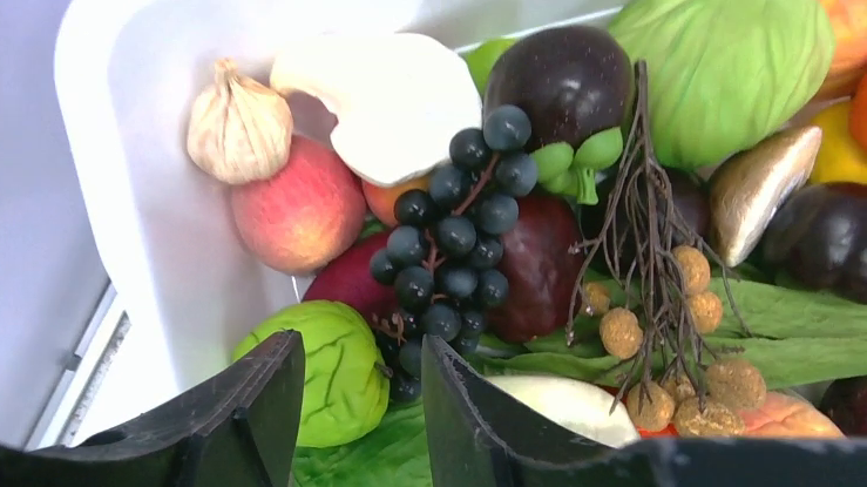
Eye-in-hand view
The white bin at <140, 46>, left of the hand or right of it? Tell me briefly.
Left, as far as I can tell.

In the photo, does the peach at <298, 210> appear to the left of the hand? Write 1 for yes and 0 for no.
1

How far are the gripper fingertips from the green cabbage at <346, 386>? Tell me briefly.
About 6.6 centimeters from the green cabbage at <346, 386>.

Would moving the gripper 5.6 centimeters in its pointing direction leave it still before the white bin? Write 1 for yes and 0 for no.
1

